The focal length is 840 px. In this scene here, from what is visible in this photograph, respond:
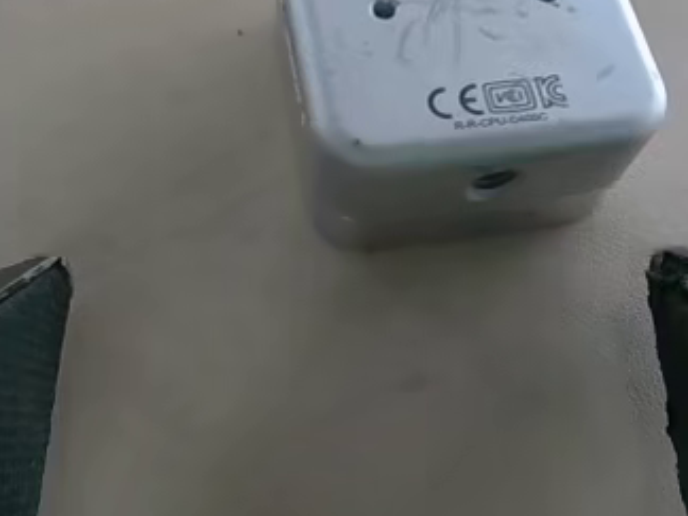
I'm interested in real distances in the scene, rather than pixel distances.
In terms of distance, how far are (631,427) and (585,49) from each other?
43 millimetres

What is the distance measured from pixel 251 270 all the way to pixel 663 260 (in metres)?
0.049

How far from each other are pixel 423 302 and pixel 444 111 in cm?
2.7

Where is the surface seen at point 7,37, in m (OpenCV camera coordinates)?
(-0.051, -0.033, 0.121)

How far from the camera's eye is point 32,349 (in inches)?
3.25

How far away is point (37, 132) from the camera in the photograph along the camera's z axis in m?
0.115

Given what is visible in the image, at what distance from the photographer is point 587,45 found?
9.7 cm

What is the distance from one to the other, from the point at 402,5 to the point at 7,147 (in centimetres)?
5.8

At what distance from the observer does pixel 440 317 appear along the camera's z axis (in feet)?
0.352

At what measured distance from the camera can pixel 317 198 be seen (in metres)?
0.104

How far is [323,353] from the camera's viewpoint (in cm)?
10.4

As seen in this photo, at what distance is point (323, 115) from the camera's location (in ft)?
0.303

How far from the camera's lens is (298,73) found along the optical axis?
0.320ft

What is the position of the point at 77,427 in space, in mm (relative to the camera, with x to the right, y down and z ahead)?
(-31, 20, 97)

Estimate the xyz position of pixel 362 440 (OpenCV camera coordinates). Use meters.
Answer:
(0.002, 0.021, 0.098)

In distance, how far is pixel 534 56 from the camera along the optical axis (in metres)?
0.096

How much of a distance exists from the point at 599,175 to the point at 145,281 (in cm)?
5.7
